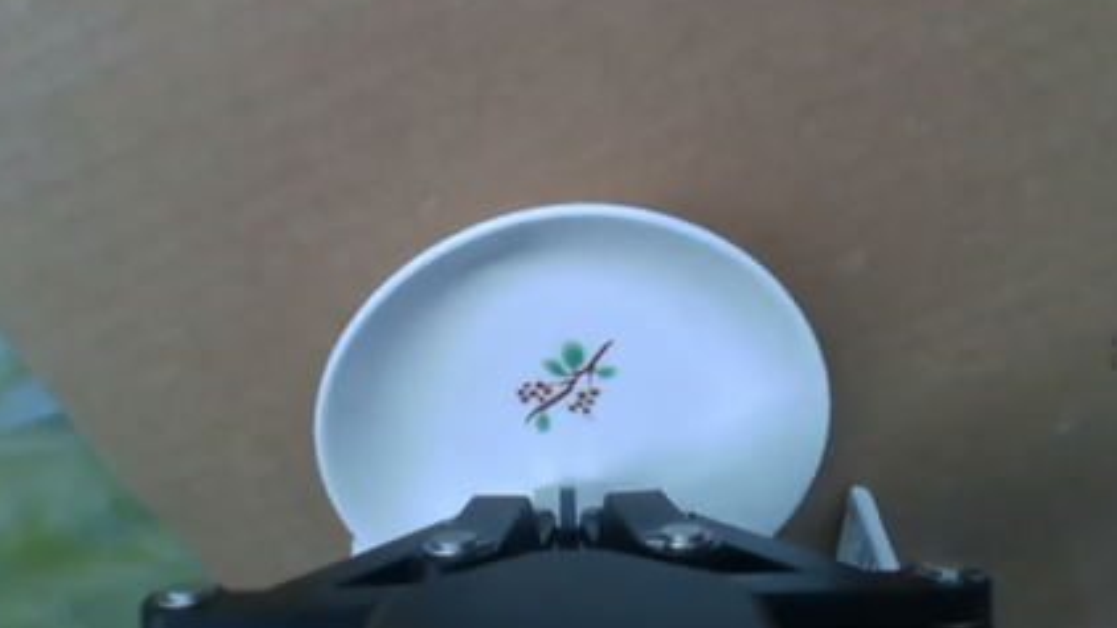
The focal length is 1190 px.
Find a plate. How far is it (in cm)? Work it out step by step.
Location: (578, 353)
Endpoints: (324, 382), (821, 363)
Size in pixels = √((821 − 324)² + (382 − 363)²) = 497 px
Real size ≈ 9.3 cm
Distance = focal length × real size / size in pixels = 1190 × 9.3 / 497 = 22.3 cm
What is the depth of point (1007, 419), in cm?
27.1
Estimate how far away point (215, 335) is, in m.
0.246
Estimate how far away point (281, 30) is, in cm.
21.5
